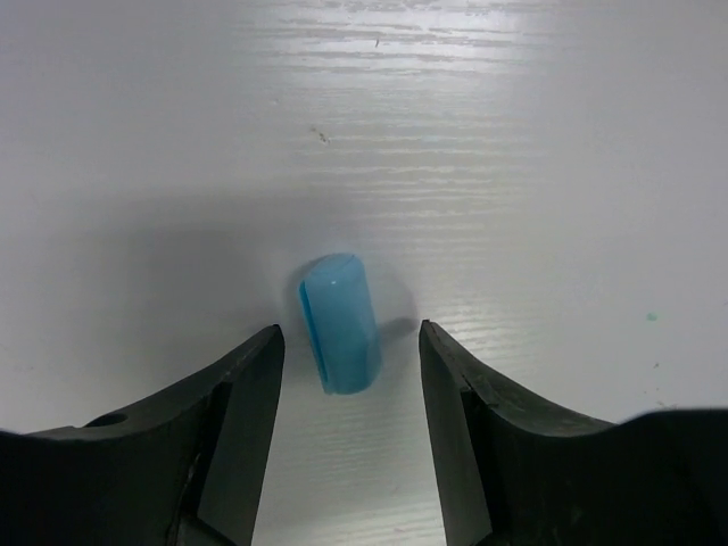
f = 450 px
* **the small blue cap major axis length:** 4.7 centimeters
* **the small blue cap width:** 2.2 centimeters
* **the small blue cap observed depth:** 14.1 centimeters
